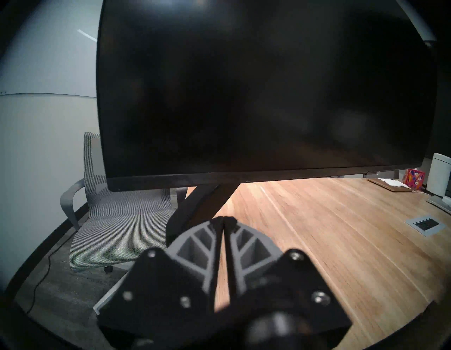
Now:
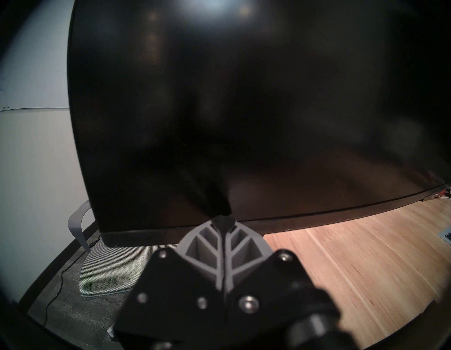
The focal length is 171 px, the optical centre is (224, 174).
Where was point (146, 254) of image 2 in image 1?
[133, 232]
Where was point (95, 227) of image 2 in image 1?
[82, 213]
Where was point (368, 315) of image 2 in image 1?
[322, 275]
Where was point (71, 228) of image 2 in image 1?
[63, 206]
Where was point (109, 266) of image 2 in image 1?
[98, 242]
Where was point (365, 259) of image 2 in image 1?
[324, 232]
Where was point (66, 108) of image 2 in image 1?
[57, 94]
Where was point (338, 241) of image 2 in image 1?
[302, 216]
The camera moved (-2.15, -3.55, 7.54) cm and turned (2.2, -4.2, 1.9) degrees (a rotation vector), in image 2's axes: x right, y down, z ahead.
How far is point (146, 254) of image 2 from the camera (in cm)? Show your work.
Match in image 1: (133, 232)
Lens distortion: too large to triangulate
Depth: about 69.2 cm
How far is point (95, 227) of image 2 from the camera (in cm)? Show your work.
Match in image 1: (82, 213)
Lens distortion: too large to triangulate
Depth: about 161.8 cm
